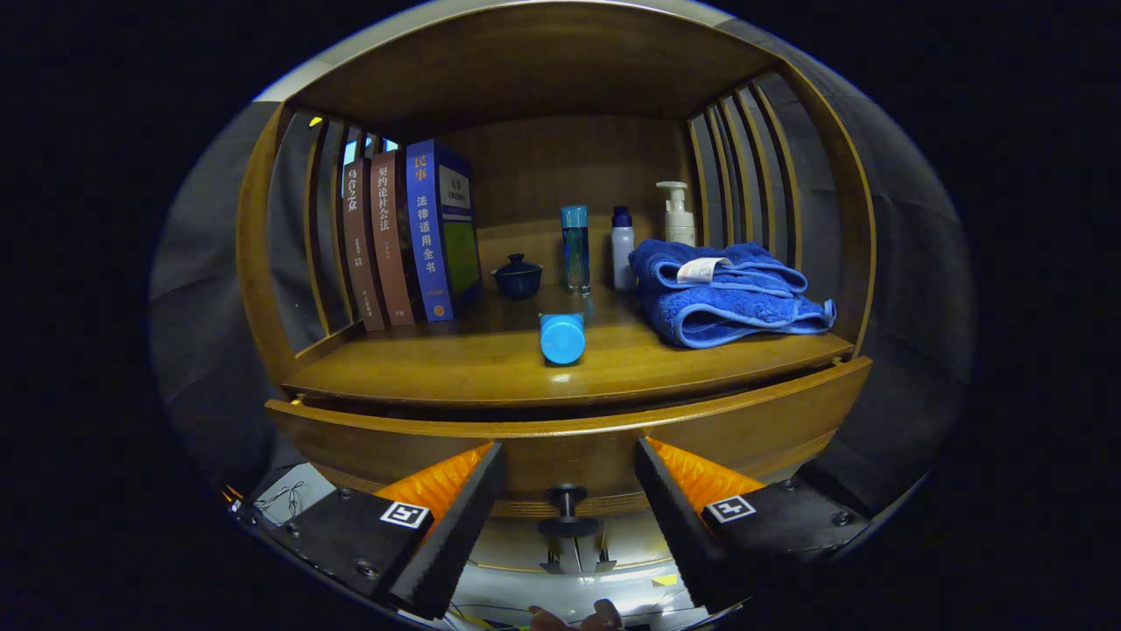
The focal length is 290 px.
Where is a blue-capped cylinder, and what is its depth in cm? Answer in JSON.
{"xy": [561, 337], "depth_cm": 20.8}
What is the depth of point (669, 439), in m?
0.133
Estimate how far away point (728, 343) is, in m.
0.223
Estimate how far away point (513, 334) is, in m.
0.286
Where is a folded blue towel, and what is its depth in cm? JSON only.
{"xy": [728, 293], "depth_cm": 22.1}
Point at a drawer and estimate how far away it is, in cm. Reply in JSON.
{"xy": [569, 448], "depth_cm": 13.1}
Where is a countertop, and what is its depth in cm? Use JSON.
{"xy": [491, 364], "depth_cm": 22.6}
